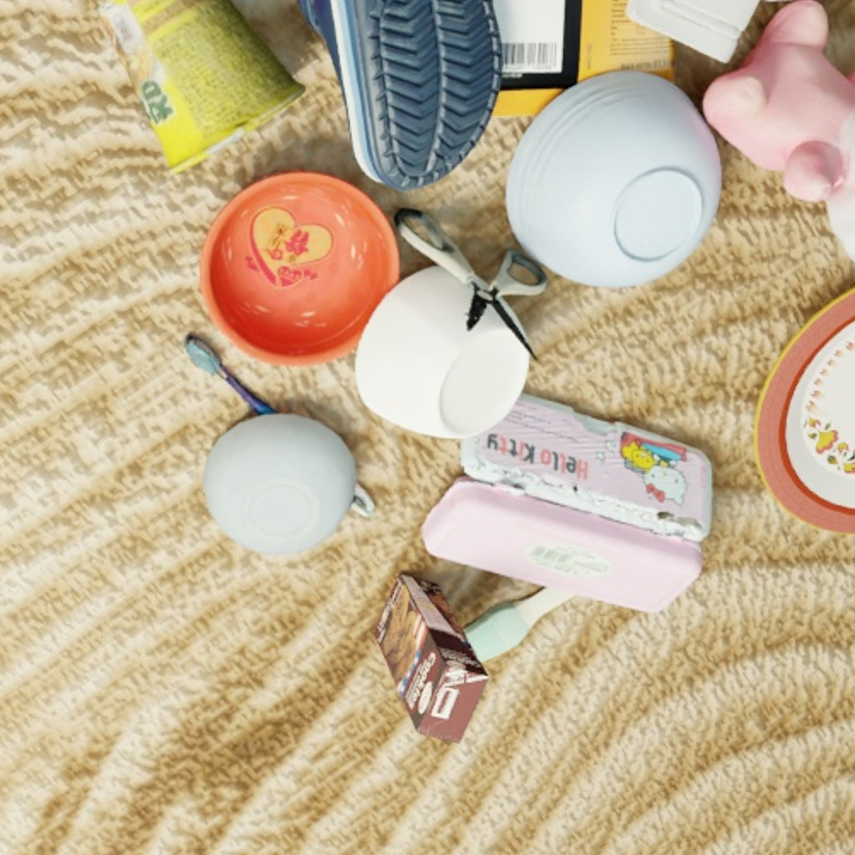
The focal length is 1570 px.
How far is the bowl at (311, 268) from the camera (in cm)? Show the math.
Endpoints: (198, 268), (400, 268)
Actual size ≈ 13.2 cm
Apparent size = 400 - 198 = 202 px
Depth = focal length · actual size / apparent size = 1570 · 13.2 / 202 = 102.6 cm
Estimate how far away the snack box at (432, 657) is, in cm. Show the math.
Endpoints: (393, 587), (465, 732)
Actual size ≈ 11.2 cm
Apparent size = √((465 - 393)² + (732 - 587)²) = 162 px
Depth = focal length · actual size / apparent size = 1570 · 11.2 / 162 = 108.5 cm
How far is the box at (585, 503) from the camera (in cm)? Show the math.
Endpoints: (439, 499), (700, 572)
Actual size ≈ 19.6 cm
Apparent size = √((700 - 439)² + (572 - 499)²) = 271 px
Depth = focal length · actual size / apparent size = 1570 · 19.6 / 271 = 113.5 cm
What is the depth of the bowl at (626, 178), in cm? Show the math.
Endpoints: (506, 182), (721, 181)
Actual size ≈ 14.3 cm
Apparent size = √((721 - 506)² + (182 - 181)²) = 215 px
Depth = focal length · actual size / apparent size = 1570 · 14.3 / 215 = 104.4 cm
